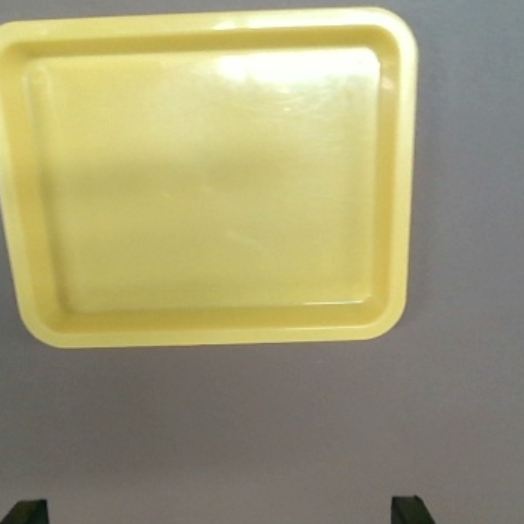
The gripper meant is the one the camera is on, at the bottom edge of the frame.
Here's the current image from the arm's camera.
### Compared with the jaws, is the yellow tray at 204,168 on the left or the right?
left

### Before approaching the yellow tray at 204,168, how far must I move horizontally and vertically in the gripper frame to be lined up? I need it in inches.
1.3 left / 5.1 up

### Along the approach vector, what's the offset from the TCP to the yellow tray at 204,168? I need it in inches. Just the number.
13.3

